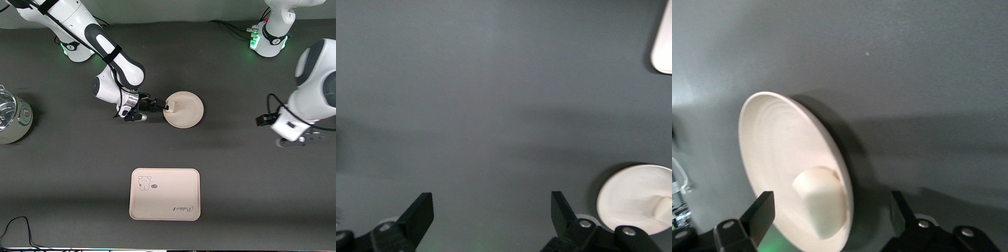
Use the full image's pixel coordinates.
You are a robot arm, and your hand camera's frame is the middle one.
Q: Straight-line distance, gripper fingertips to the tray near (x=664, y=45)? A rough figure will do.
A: About 0.44 m.
